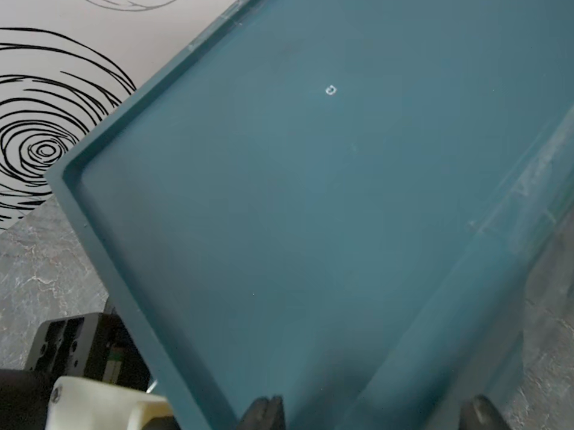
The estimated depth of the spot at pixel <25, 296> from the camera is 54.6 centimetres.
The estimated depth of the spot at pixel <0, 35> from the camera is 55.6 centimetres.
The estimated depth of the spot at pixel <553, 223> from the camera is 9.7 centimetres.
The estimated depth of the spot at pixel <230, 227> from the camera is 16.1 centimetres.
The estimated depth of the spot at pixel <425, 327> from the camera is 9.8 centimetres.
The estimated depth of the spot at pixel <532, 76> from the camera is 12.5 centimetres.
